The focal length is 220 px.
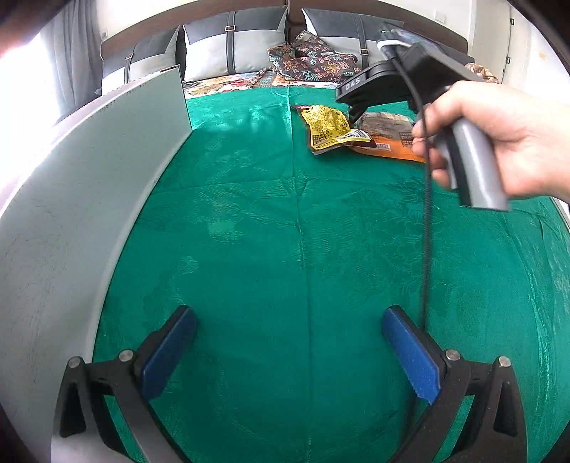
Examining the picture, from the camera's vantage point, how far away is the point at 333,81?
2.183 feet

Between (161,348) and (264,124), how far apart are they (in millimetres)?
272

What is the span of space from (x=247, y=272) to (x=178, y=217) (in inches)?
3.10

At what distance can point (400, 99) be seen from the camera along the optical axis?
0.160 m

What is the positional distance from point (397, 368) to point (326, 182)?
15.1 cm

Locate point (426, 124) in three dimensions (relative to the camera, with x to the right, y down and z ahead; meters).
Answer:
(0.099, -0.086, 0.117)

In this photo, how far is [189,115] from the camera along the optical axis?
30.2cm

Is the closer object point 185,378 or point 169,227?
point 185,378

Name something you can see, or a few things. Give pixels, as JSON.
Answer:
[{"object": "pale grey box wall", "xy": [88, 185]}]

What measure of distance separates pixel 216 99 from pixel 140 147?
0.953 ft

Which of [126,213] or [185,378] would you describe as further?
[126,213]

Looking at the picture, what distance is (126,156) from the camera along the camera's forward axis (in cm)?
12.7

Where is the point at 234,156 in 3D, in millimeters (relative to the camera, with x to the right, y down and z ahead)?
(-55, -90, 208)

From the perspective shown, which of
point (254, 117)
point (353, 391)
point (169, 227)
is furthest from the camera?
point (254, 117)

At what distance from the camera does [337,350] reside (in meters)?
0.104

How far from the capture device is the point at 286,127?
24.7cm

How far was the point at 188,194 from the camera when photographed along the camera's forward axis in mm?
175

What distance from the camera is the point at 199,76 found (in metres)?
0.800
